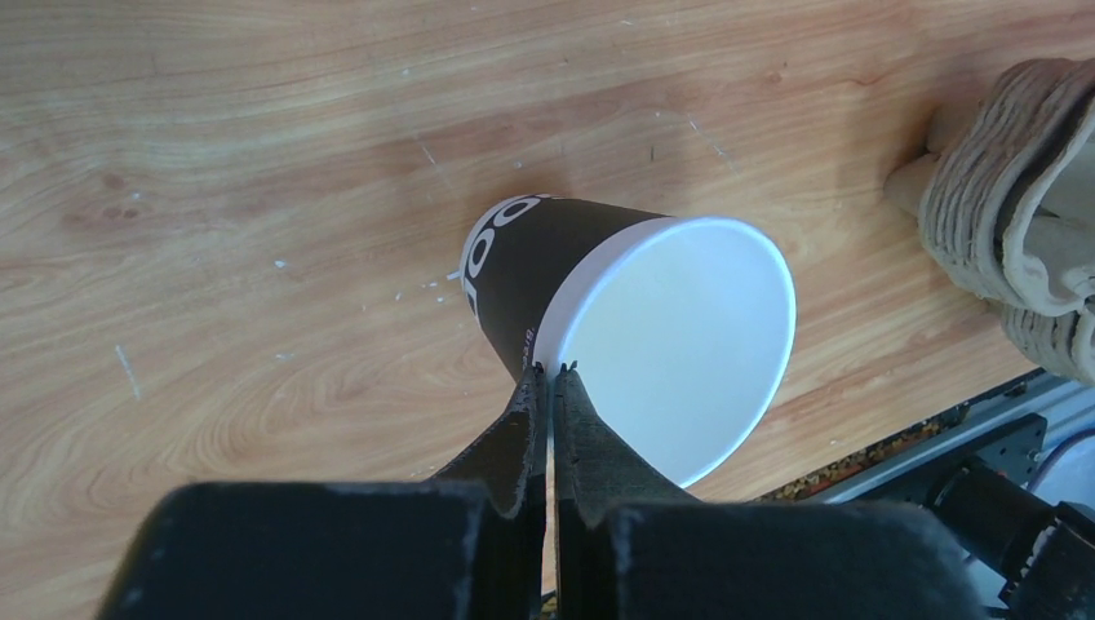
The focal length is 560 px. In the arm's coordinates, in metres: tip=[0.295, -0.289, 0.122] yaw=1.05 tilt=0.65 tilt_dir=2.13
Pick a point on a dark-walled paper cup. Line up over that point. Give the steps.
Dark-walled paper cup: pixel (648, 296)
Where the gripper would land: (520, 341)
Error right in the image ≈ 0.048 m
Error up in the image ≈ 0.009 m
Image right, in the arm's axes = (cos(yaw), sin(yaw)) = (cos(1.05), sin(1.05)) = (0.498, 0.867)
Image up, in the arm's axes = (-sin(yaw), cos(yaw)) = (-0.867, 0.498)
Move = error right × image right + error up × image up = 0.048 × (0.498, 0.867) + 0.009 × (-0.867, 0.498) = (0.016, 0.046) m
Goal = tip + move = (0.295, -0.289) + (0.016, 0.046) = (0.311, -0.243) m
Length of the move = √(0.016² + 0.046²) = 0.049 m
Lined up before the move (within 0.02 m)? 0.049 ≥ 0.02, so no
